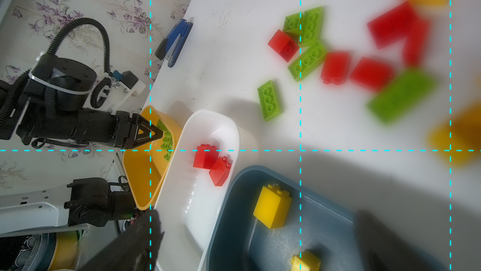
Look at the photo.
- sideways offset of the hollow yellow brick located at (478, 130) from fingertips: 7.9 in right
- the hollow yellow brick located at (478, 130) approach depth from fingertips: 3.4 in
